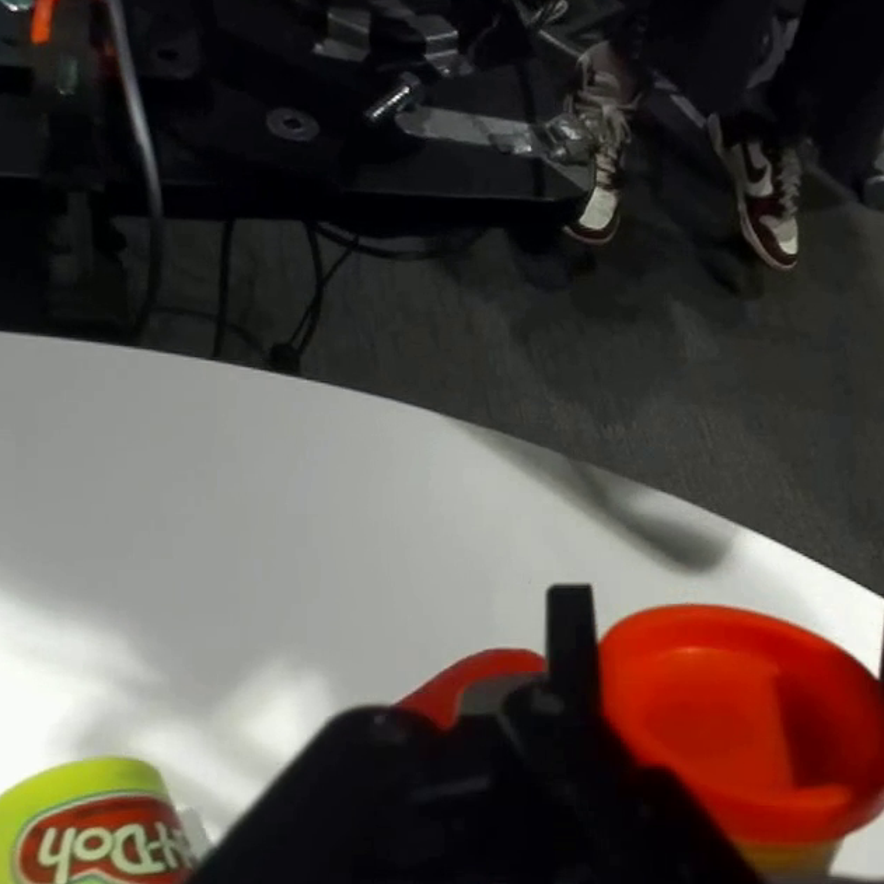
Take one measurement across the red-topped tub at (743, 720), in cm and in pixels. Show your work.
Real size ≈ 4.9 cm
Edges: (641, 612), (869, 822)
Size in pixels = √((869 − 641)² + (822 − 612)²) = 310 px
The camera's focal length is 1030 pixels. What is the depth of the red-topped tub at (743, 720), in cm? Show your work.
Depth = focal length × real size / size in pixels = 1030 × 4.9 / 310 = 16.3 cm
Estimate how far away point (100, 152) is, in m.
0.350
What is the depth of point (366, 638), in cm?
27.6
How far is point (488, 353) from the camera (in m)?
1.443
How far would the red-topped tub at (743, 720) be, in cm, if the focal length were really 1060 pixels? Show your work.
Depth = focal length × real size / size in pixels = 1060 × 4.9 / 310 = 16.8 cm
